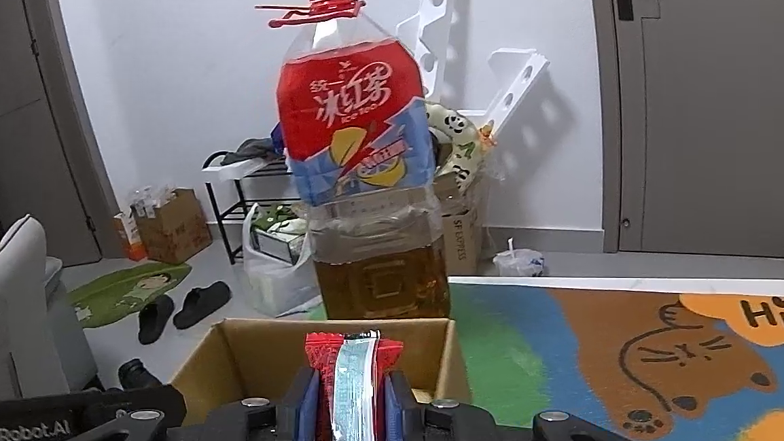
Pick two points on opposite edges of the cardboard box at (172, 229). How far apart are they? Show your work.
True span ≈ 29.6 cm
Opposite edges: (162, 206), (187, 260)
Apparent span = √((187 - 162)² + (260 - 206)²) = 60 px
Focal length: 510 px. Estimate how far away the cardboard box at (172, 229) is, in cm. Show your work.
Distance from the camera = focal length · true span / apparent span = 510 · 29.6 / 60 = 251.6 cm
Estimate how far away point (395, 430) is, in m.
0.105
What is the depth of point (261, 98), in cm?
205.6
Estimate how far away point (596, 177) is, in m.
1.669
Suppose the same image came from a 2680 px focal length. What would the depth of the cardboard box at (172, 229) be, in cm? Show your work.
Distance from the camera = focal length · true span / apparent span = 2680 · 29.6 / 60 = 1322.1 cm
